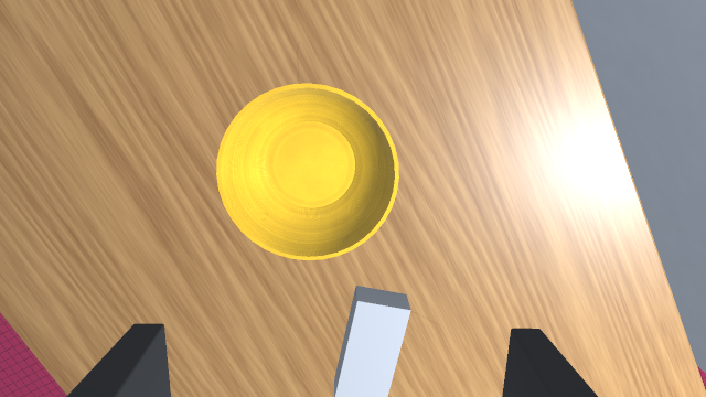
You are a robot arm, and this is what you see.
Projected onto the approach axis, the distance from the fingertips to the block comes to 10.0 inches.
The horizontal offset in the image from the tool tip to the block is 0.9 inches right.
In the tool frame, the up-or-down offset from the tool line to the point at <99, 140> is 0.2 inches up.
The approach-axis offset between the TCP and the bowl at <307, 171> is 10.9 inches.
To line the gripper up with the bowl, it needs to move 1.1 inches left.
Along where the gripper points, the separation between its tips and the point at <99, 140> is 11.0 inches.
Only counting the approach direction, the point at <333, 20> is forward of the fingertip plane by 11.0 inches.
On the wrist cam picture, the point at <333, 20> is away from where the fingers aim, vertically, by 3.6 inches up.
